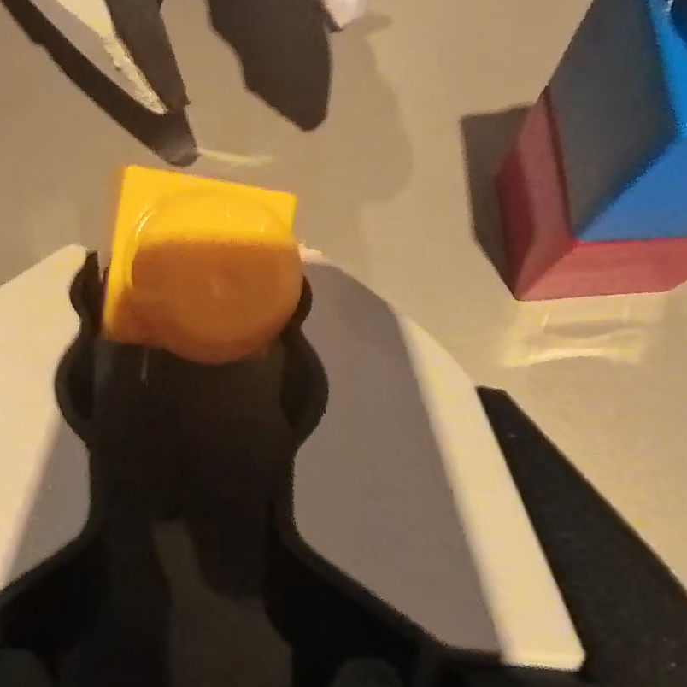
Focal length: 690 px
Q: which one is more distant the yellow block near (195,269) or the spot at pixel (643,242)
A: spot at pixel (643,242)
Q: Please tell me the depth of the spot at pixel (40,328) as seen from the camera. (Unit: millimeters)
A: 92
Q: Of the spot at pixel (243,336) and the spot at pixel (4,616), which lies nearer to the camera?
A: spot at pixel (4,616)
